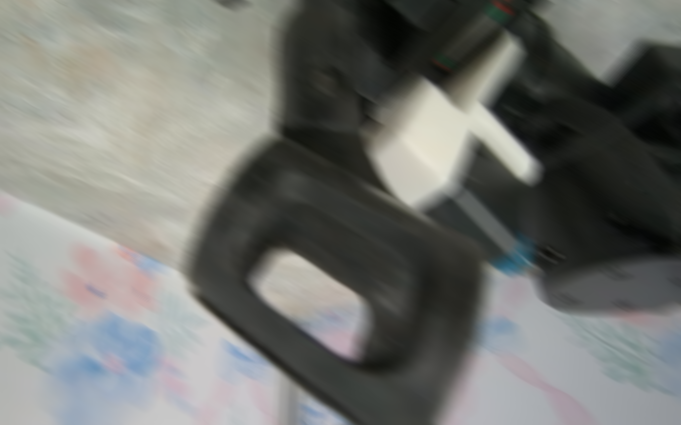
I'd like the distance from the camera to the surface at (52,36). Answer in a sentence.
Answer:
The picture puts the surface at (52,36) at a depth of 23 cm.
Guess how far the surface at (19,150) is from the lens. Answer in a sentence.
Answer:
The surface at (19,150) lies at roughly 32 cm from the camera.
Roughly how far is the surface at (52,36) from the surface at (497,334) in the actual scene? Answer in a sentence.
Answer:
Measured in 3D, the distance from the surface at (52,36) to the surface at (497,334) is 69 cm.
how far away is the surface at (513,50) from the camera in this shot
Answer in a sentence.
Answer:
As far as I can tell, the surface at (513,50) is 13 cm from the camera.
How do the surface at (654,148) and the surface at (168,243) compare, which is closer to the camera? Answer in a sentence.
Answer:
Comparing the surface at (654,148) with the surface at (168,243), the nearer to the camera is the surface at (654,148).
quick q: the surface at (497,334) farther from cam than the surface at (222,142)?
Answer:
Yes
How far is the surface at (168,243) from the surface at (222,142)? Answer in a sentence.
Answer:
Measured point to point, the surface at (168,243) and the surface at (222,142) are 24 cm apart.
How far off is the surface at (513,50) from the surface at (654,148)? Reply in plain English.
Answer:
Straight-line distance, the surface at (654,148) to the surface at (513,50): 8 cm.
